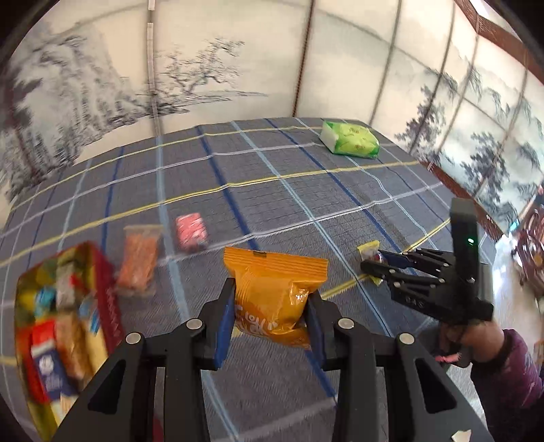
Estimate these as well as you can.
the orange snack packet near <273, 292> distance from lens (centimetres)	9.9
closer to camera (the surface at <377, 80> vs the pink sweet packet near <190, 232>)	pink sweet packet near <190, 232>
farther object (the cake packet near <372, 253> | the surface at <293, 339>)	cake packet near <372, 253>
farther one between the surface at <422, 287> and the orange sausage packet near <137, 261>	orange sausage packet near <137, 261>
real distance the cake packet near <372, 253> to the orange snack packet near <273, 292> (centimetres)	19.7
